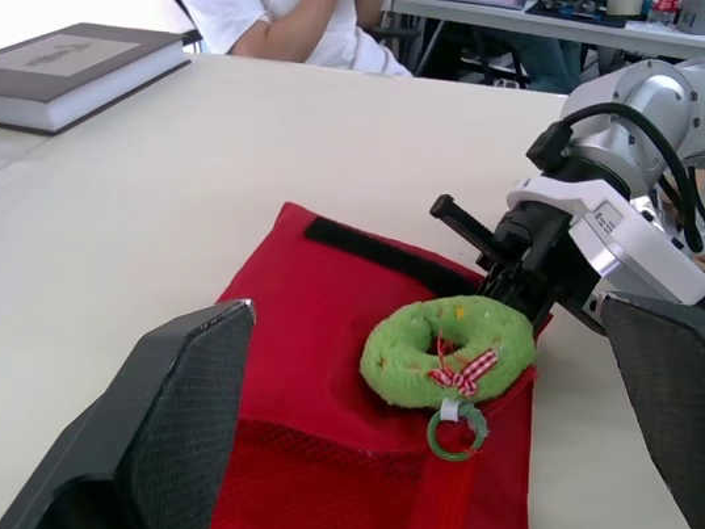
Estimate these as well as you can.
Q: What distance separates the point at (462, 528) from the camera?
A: 197 millimeters
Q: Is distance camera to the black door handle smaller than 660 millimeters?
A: not in frame
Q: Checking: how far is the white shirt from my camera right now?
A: 1059 millimeters
